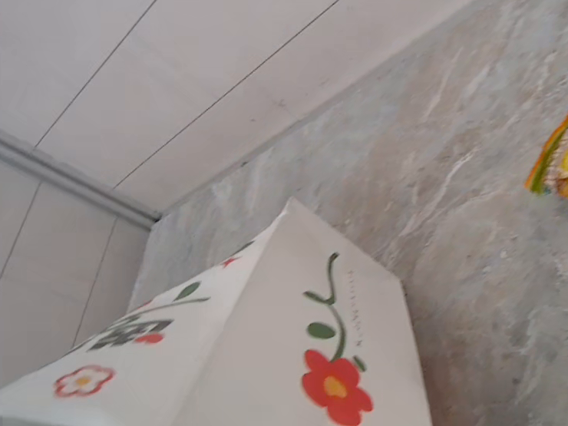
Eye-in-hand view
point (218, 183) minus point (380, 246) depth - 353 millimetres
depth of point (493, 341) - 321 millimetres
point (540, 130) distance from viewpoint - 367 millimetres
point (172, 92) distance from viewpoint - 750 millimetres
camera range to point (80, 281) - 927 millimetres
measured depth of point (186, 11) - 638 millimetres
